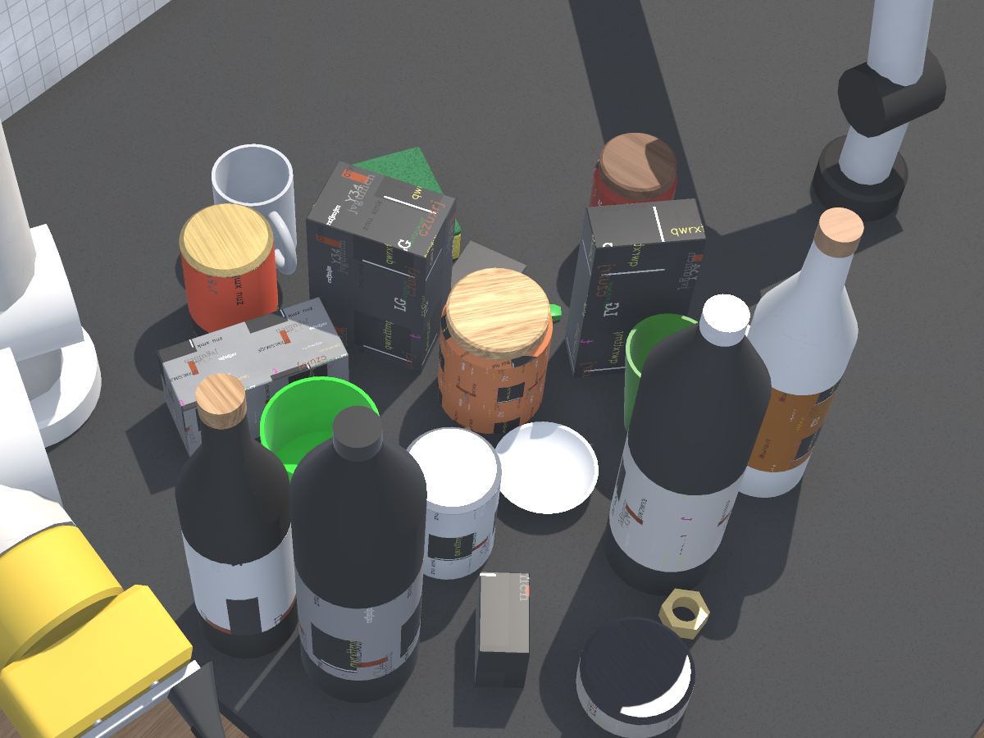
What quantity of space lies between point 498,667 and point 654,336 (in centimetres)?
29.7

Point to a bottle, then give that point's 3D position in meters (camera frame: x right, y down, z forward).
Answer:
[803, 354], at (0.221, -0.010, 1.236)

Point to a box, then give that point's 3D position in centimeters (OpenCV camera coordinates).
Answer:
(630, 277), at (10.7, -7.0, 134.2)

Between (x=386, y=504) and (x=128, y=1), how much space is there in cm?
73.9

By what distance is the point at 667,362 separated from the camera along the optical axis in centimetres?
114.9

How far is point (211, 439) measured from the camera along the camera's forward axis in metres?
1.083

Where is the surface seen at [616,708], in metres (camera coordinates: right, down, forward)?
(0.089, 0.244, 1.249)

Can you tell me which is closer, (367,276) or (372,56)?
(367,276)

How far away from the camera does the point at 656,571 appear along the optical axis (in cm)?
131.0

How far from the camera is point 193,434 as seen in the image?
1.354m

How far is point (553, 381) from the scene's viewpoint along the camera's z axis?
144.6 centimetres

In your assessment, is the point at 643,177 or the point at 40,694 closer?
the point at 40,694

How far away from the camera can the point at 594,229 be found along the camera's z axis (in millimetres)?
1315

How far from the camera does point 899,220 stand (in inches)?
61.64

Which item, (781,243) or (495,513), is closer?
(495,513)

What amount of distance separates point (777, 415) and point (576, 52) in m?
0.513

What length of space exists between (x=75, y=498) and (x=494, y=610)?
0.350m

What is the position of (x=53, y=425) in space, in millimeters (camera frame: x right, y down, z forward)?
(-343, 44, 1361)

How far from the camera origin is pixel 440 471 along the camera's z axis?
4.147 ft
